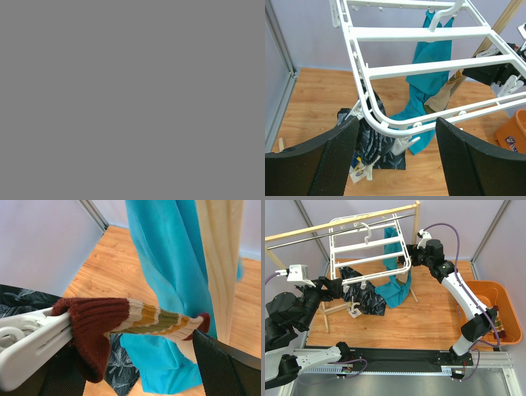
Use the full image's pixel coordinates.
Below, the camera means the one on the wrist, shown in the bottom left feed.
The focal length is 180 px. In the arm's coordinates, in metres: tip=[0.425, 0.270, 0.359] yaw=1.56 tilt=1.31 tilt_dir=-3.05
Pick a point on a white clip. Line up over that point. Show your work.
White clip: at (32, 338)
Spot straight below the gripper: (192, 369)
Gap right in the picture ≈ -0.003 m
Gap up in the picture ≈ -0.028 m, after correcting for the viewing angle (in raw pixels, the point is above the landing spot)
Picture right, in the arm's axes = (cos(yaw), sin(yaw)) = (cos(1.56), sin(1.56)) = (0.011, 1.000)
Picture up, in the arm's axes = (-sin(yaw), cos(yaw)) = (-1.000, 0.011)
Move = gap right · picture right + gap up · picture up = -0.003 · (0.011, 1.000) + (-0.028) · (-1.000, 0.011) = (0.028, -0.003) m
New position = tip + move = (0.425, 0.270) + (0.028, -0.003) = (0.453, 0.267) m
Distance to move = √(0.028² + (-0.003)²) = 0.028 m
Lined up before the move (within 0.02 m)? 0.028 ≥ 0.02, so no
